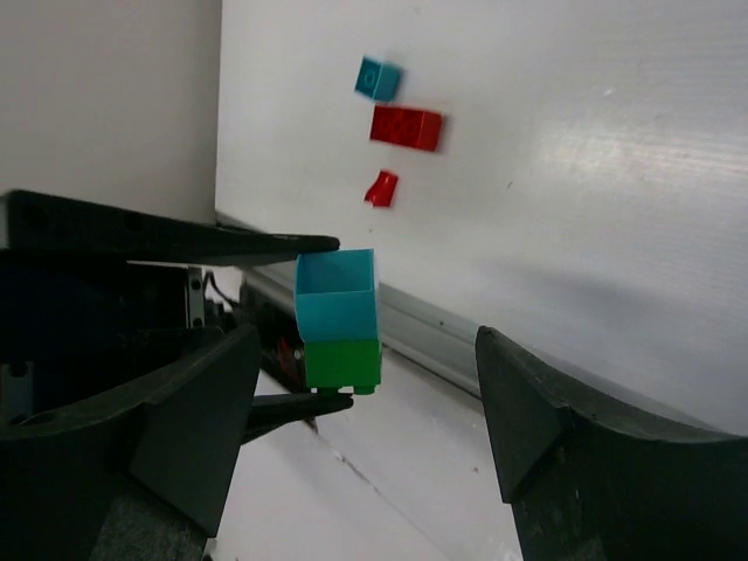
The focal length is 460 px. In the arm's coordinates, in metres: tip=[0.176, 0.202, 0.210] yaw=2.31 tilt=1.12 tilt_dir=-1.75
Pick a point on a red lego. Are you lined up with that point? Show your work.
Red lego: at (409, 127)
Spot straight below the gripper: (631, 295)
Error right in the image ≈ -0.169 m
Error up in the image ≈ 0.124 m
Image right, in the arm's axes = (cos(yaw), sin(yaw)) = (cos(2.31), sin(2.31)) = (-0.674, 0.739)
Image up, in the arm's axes = (-sin(yaw), cos(yaw)) = (-0.739, -0.674)
Move = error right × image right + error up × image up = -0.169 × (-0.674, 0.739) + 0.124 × (-0.739, -0.674) = (0.022, -0.208) m
Goal = tip + move = (0.176, 0.202) + (0.022, -0.208) = (0.198, -0.006) m
Length of the move = √(0.022² + (-0.208)²) = 0.209 m
Lined up (within 0.02 m)? 0.209 ≥ 0.02, so no
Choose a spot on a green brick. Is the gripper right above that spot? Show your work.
Green brick: at (348, 362)
Spot straight below the gripper: (631, 295)
Error right in the image ≈ -0.035 m
Error up in the image ≈ -0.019 m
Image right, in the arm's axes = (cos(yaw), sin(yaw)) = (cos(2.31), sin(2.31)) = (-0.674, 0.739)
Image up, in the arm's axes = (-sin(yaw), cos(yaw)) = (-0.739, -0.674)
Move = error right × image right + error up × image up = -0.035 × (-0.674, 0.739) + (-0.019) × (-0.739, -0.674) = (0.038, -0.013) m
Goal = tip + move = (0.176, 0.202) + (0.038, -0.013) = (0.214, 0.189) m
Length of the move = √(0.038² + (-0.013)²) = 0.040 m
Lined up (within 0.02 m)? 0.040 ≥ 0.02, so no
